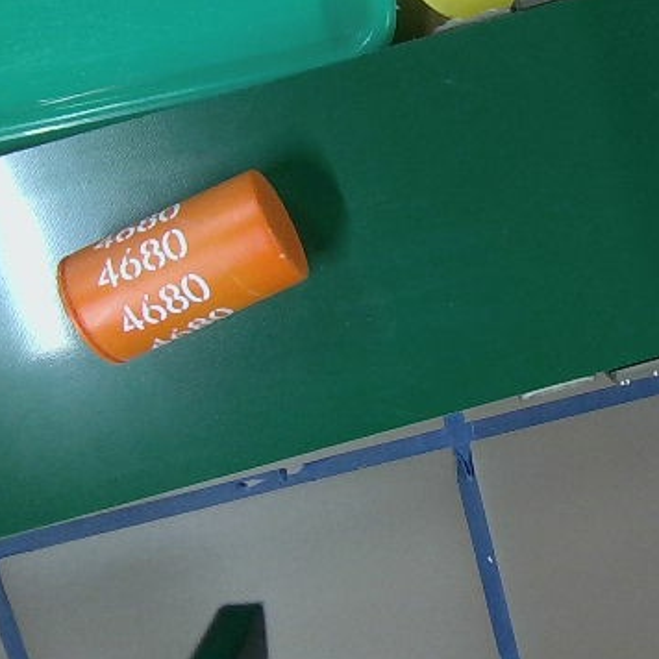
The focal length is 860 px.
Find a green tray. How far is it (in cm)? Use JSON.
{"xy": [519, 191], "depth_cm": 34.7}
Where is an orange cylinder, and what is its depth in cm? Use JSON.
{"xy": [145, 287], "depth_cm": 32.1}
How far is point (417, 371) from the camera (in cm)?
35.3
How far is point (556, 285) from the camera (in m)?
0.351
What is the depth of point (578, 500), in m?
0.441
